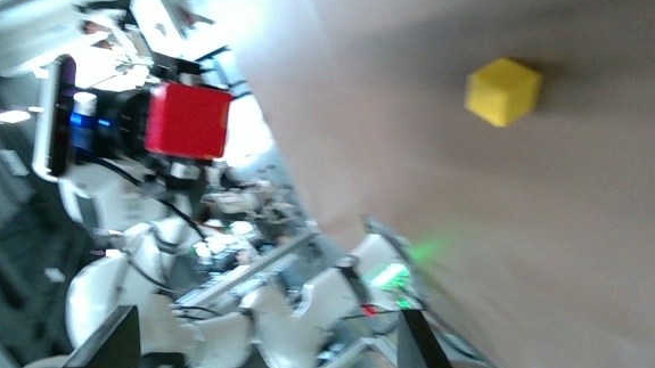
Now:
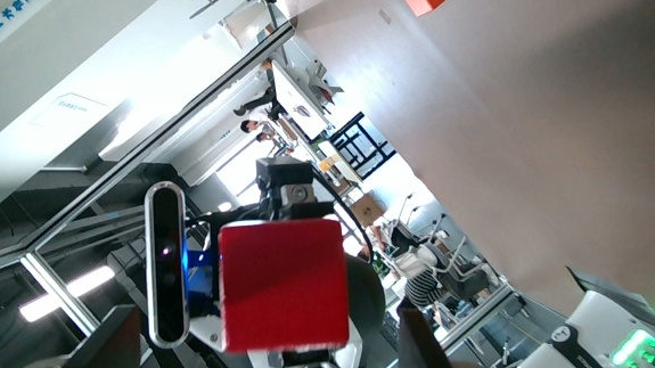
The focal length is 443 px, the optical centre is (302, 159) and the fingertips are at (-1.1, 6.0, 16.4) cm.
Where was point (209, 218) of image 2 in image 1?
[94, 91]
